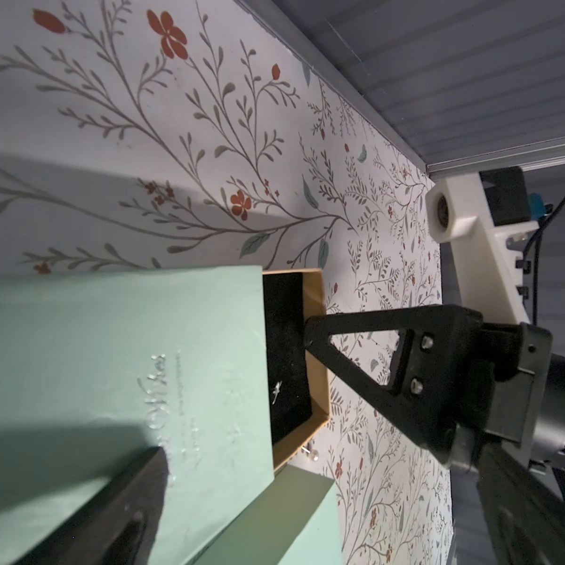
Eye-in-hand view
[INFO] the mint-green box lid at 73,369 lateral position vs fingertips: 0.06 meters left.
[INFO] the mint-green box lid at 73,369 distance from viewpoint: 0.08 meters.
